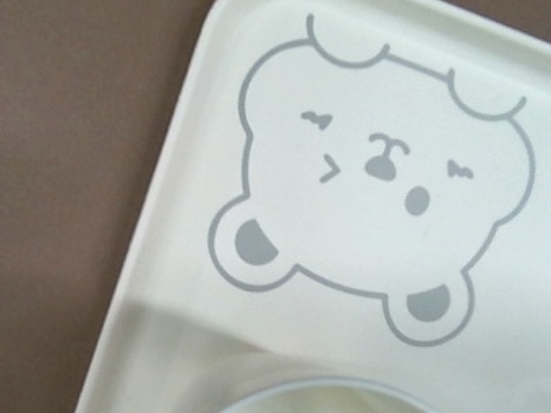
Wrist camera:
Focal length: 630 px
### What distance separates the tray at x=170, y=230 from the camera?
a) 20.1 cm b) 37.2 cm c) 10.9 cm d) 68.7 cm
a

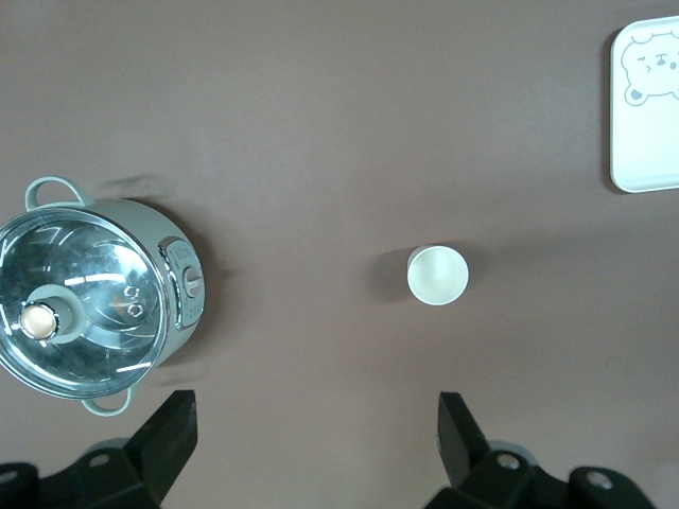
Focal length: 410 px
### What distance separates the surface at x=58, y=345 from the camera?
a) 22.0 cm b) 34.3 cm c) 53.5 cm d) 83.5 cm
c

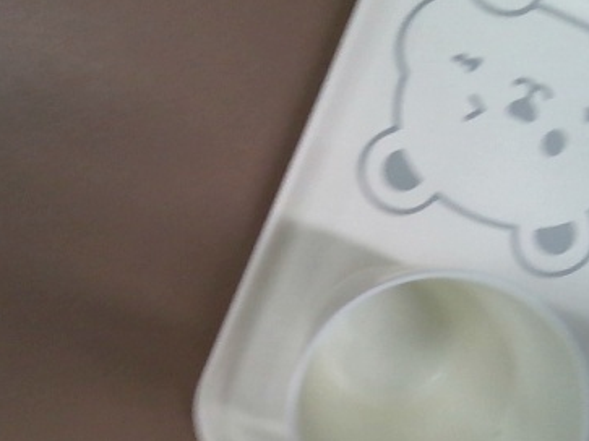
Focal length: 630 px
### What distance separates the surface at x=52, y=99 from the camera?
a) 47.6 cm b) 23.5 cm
b

